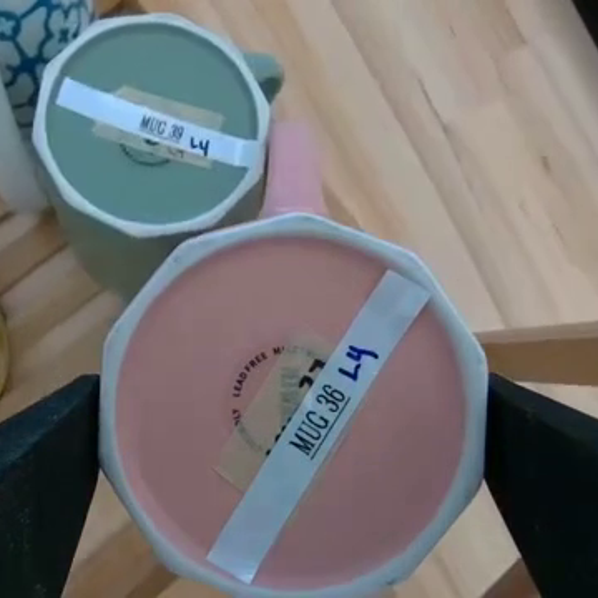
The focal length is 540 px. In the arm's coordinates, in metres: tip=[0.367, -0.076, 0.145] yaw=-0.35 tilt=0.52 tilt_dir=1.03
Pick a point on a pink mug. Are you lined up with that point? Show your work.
Pink mug: at (286, 399)
Going straight down, the gripper lands at: (295, 395)
Offset right in the picture ~ -0.003 m
Offset up in the picture ~ 0.000 m
Picture right, in the arm's axes = (cos(yaw), sin(yaw)) = (cos(-0.35), sin(-0.35)) = (0.939, -0.343)
Picture up, in the arm's axes = (-sin(yaw), cos(yaw)) = (0.343, 0.939)
Move = offset right * picture right + offset up * picture up = -0.003 * (0.939, -0.343) + 0.000 * (0.343, 0.939) = (-0.003, 0.001) m
Goal = tip + move = (0.367, -0.076) + (-0.003, 0.001) = (0.364, -0.075) m
Distance to move = sqrt((-0.003)**2 + 0.001**2) = 0.003 m
Lined up (within 0.02 m)? 0.003 < 0.02, so yes
